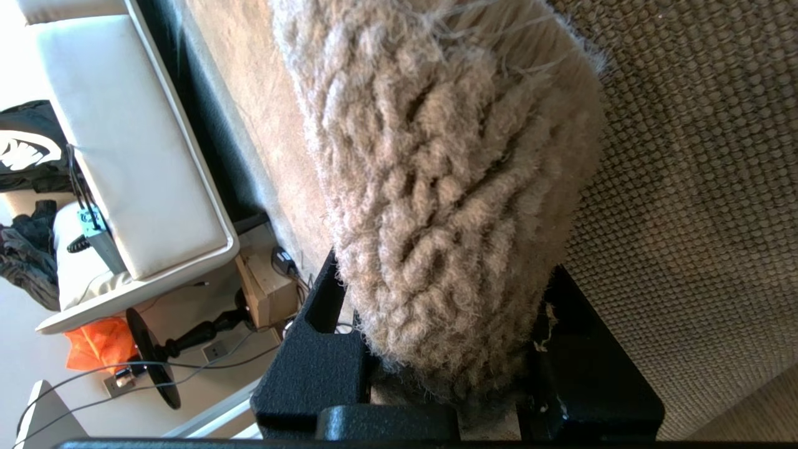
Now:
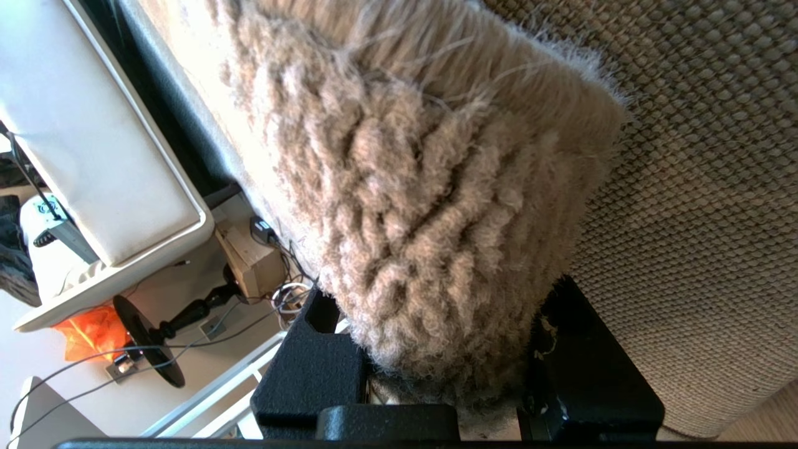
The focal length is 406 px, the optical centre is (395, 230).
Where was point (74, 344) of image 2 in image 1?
[79, 352]
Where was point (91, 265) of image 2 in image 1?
[115, 276]
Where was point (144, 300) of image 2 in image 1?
[153, 315]
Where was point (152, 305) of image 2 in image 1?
[160, 322]
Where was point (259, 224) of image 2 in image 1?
[281, 255]
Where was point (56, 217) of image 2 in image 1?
[96, 227]
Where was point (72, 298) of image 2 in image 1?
[95, 306]
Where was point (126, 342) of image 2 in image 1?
[131, 356]
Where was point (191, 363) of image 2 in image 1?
[191, 387]
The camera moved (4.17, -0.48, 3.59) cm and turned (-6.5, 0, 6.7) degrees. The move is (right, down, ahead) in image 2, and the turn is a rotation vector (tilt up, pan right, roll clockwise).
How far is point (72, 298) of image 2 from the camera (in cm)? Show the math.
In image 1: (95, 306)
Lens distortion: small
With the camera's turn undone = (95, 306) rotated by (6.5, 0, -6.7) degrees = (109, 293)
Parallax in x = 109 - 72 = 37 px
Pixels from centre = 109 - 395 = -286 px
Depth = (focal length × move right - pixels from centre × move ahead) / parallax = (406 × 4.17 - (-286) × 3.59) / 37 = (1693.02 - (-1026.74)) / 37 = 2719.76 / 37 = 73.5 cm
